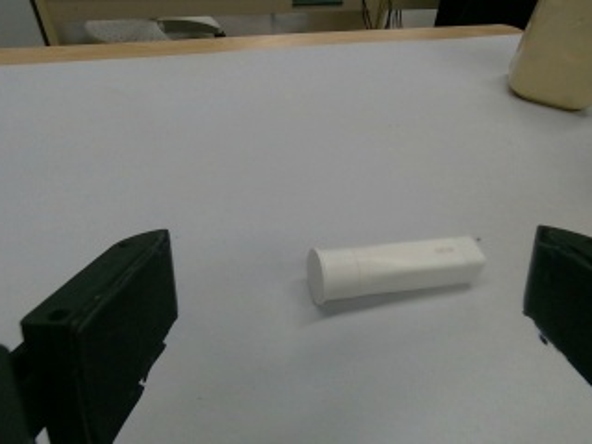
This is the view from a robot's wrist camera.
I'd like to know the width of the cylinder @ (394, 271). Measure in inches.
1.0in wide.

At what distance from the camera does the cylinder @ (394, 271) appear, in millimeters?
Around 193mm.

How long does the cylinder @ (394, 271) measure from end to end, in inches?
around 3.6in

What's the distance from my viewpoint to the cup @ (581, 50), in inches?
It's 13.8in away.

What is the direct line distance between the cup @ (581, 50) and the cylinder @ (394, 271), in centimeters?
Close to 30.8cm.

